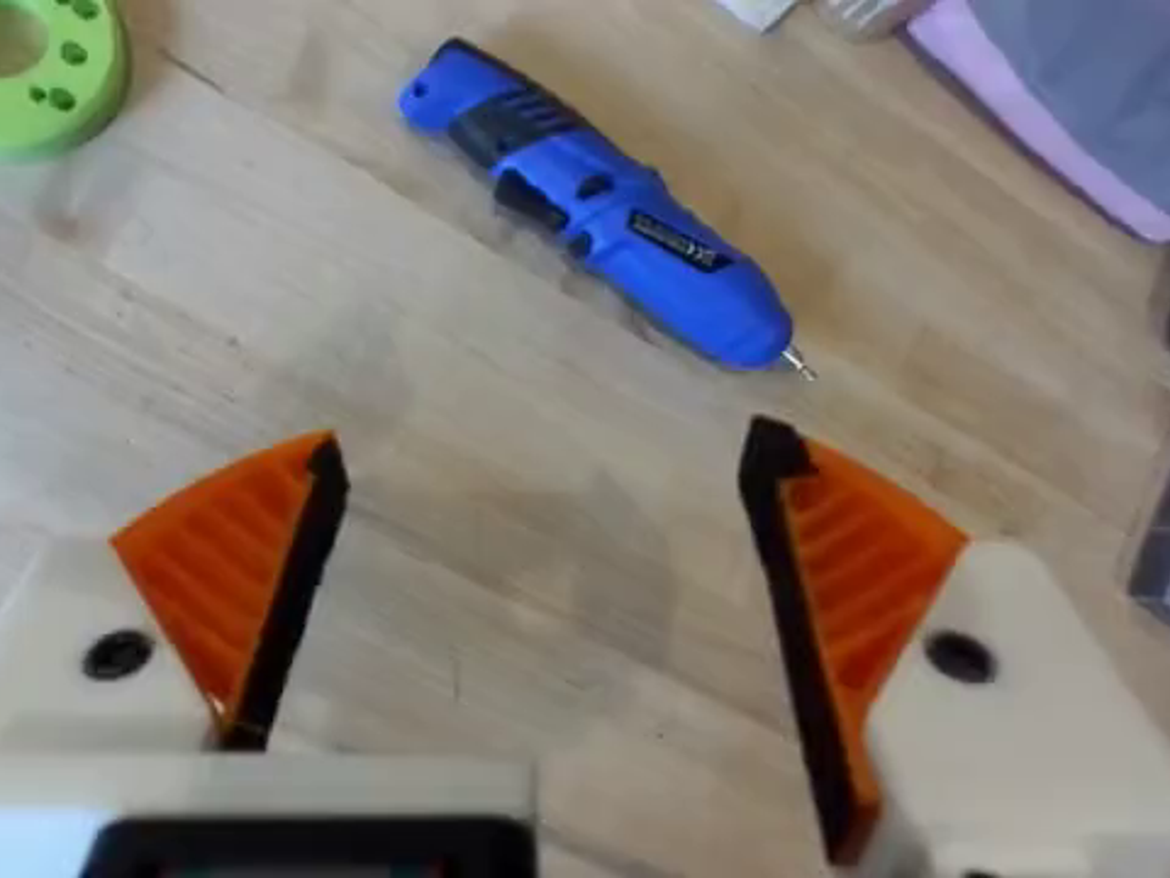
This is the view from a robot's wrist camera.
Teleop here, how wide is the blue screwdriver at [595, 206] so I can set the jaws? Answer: 5.2 centimetres
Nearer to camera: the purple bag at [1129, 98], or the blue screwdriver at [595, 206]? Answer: the blue screwdriver
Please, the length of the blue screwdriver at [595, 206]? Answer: 23.4 centimetres
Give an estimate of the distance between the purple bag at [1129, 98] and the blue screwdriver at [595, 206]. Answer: 29.8 centimetres
